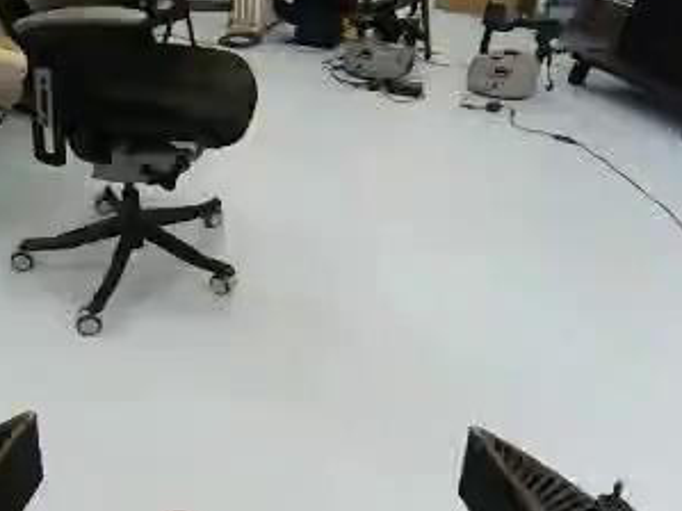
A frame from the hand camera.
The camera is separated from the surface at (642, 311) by 1.734 metres.
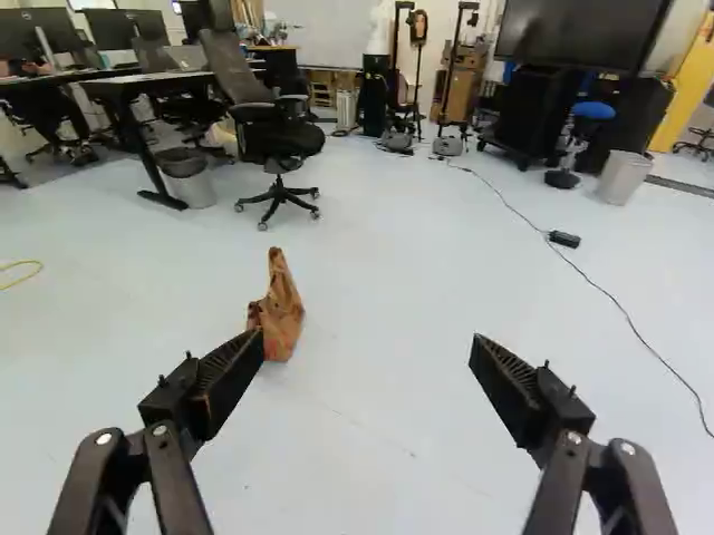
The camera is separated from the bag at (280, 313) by 1.091 metres.
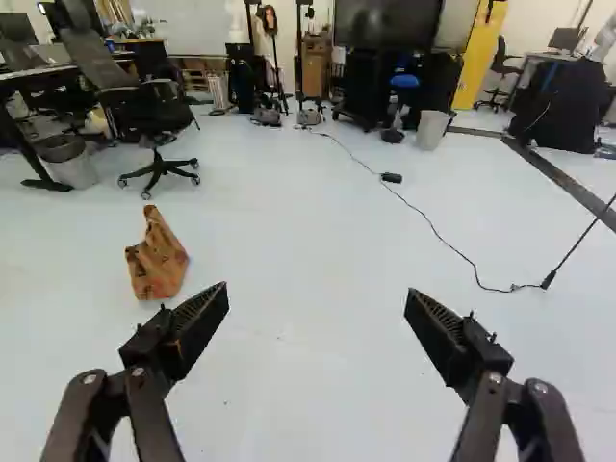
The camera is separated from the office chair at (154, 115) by 1.657 metres.
